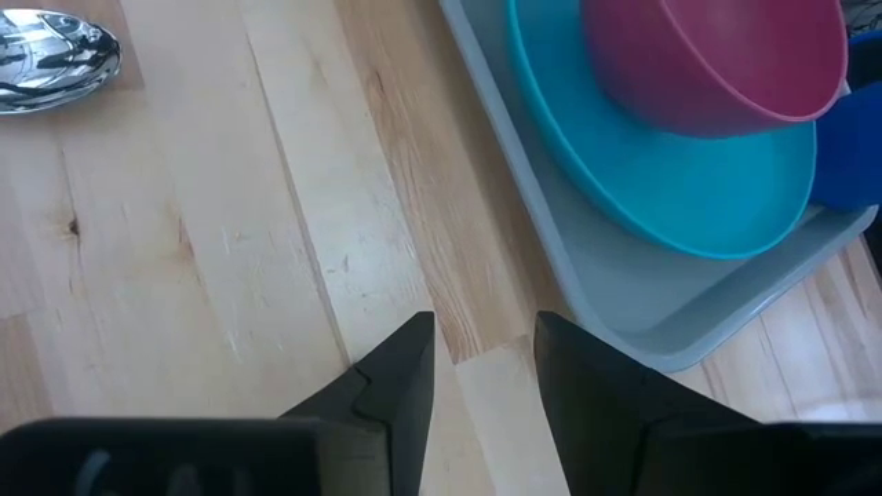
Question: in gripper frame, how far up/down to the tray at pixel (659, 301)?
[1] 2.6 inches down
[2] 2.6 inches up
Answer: [1] 2.6 inches down

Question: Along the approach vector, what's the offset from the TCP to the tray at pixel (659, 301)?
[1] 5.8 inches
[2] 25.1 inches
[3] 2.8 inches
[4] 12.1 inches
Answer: [1] 5.8 inches

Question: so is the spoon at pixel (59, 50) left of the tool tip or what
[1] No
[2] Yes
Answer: [2] Yes

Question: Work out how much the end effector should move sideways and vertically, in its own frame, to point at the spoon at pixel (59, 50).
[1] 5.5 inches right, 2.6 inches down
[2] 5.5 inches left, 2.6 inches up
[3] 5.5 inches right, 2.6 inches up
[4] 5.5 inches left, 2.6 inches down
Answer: [2] 5.5 inches left, 2.6 inches up

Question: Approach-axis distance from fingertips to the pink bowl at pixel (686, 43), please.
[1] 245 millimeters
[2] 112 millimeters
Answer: [2] 112 millimeters

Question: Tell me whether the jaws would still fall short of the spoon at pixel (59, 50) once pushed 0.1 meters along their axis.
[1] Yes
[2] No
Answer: [2] No

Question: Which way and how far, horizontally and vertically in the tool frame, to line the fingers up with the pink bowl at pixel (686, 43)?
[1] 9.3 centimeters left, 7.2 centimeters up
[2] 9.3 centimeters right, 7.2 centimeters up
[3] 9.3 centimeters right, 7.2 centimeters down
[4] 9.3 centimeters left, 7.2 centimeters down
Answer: [2] 9.3 centimeters right, 7.2 centimeters up

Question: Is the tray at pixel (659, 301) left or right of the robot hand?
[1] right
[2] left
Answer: [1] right

